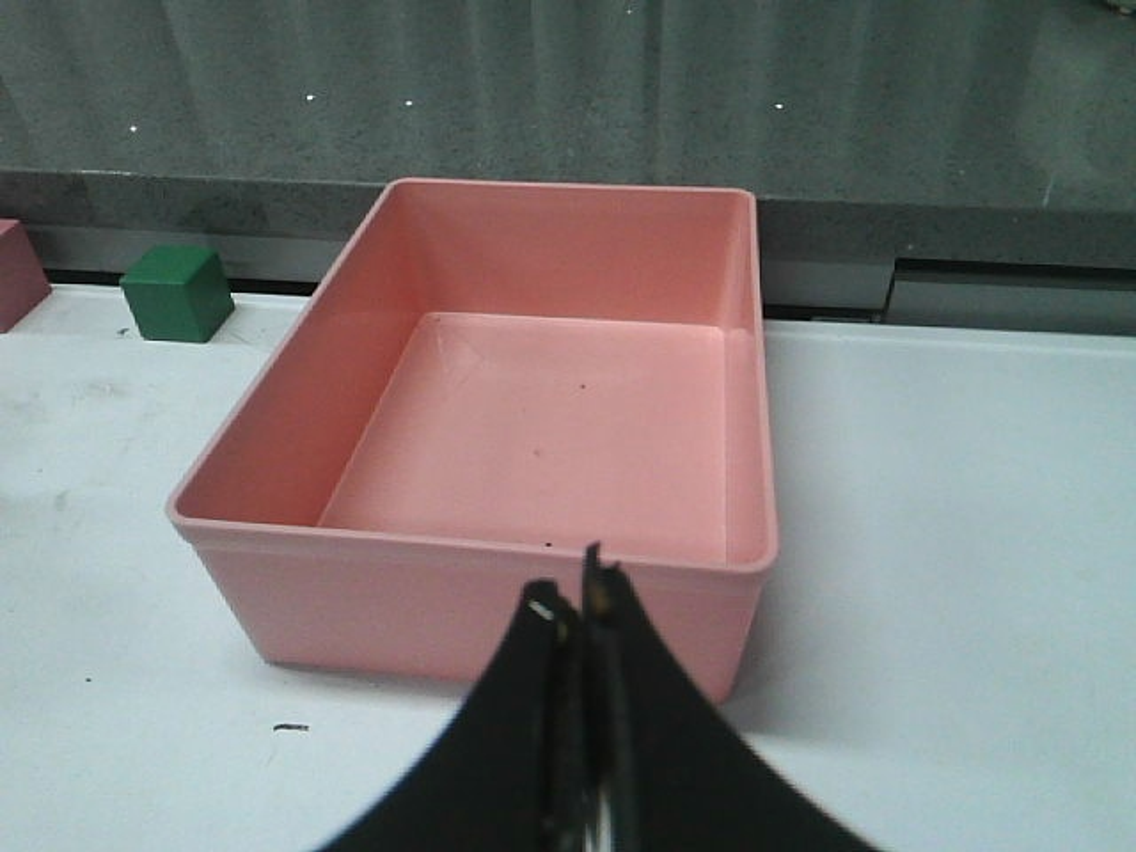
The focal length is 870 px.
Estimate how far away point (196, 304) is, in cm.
60.5
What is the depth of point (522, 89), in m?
0.724
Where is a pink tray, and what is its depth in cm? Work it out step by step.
Position in the image: (481, 602)
Edges: (237, 409), (771, 449)
Span in the image = sqrt((771 - 237)^2 + (449 - 409)^2) = 535 px
Real span: about 23.8 cm
Depth = focal length * real span / span in the image = 870 * 23.8 / 535 = 38.7 cm
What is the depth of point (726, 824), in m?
0.063
